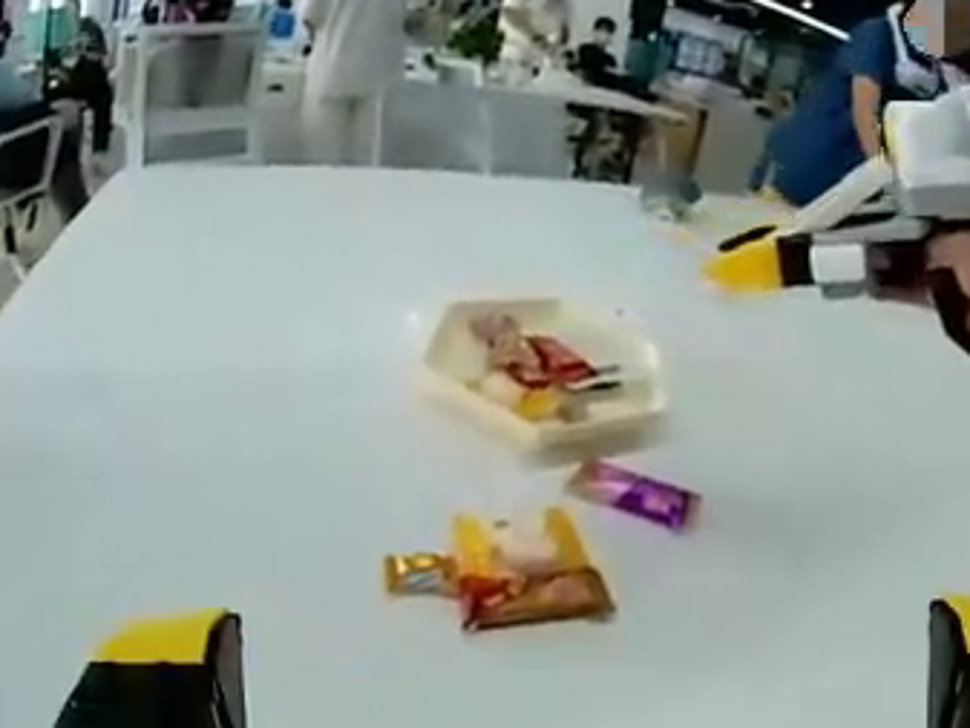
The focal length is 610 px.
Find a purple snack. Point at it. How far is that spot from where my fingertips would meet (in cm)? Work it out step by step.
Where the fingertips would meet: at (562, 564), depth ≈ 12.4 cm
Purple snack: at (600, 481), depth ≈ 41.0 cm
Forward = object depth - fingertip depth = 41.0 - 12.4 = 28.6 cm
Right of the fingertips ≈ 2.0 cm
Down from the fingertips ≈ 5.4 cm
Total distance = √(forward² + right² + down²) = √(28.6² + 2.0² + 5.4²) = 29.2 cm
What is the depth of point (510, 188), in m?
1.086
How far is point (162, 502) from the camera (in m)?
0.307
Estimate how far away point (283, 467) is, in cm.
36.8
